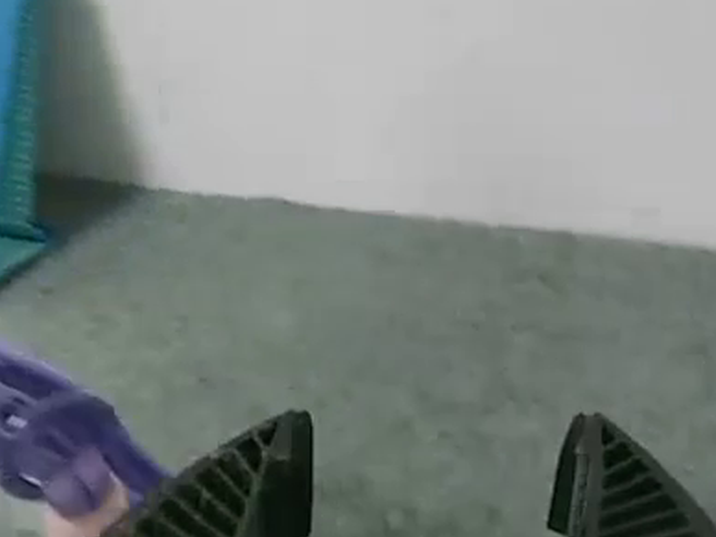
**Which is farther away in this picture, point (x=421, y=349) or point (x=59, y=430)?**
Point (x=421, y=349) lies farther out.

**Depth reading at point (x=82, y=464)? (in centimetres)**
Approximately 17 cm.

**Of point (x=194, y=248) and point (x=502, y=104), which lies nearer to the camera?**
Point (x=502, y=104) is closer to the camera.

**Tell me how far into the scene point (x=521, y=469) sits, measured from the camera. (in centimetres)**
It's 36 cm away.

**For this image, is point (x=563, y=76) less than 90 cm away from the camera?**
yes

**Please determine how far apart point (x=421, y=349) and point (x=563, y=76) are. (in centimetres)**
About 17 cm, straight-line.

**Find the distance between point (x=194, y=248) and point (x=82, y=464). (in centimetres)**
Best guess: 38 cm.

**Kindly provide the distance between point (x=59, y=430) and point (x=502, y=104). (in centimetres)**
About 36 cm apart.

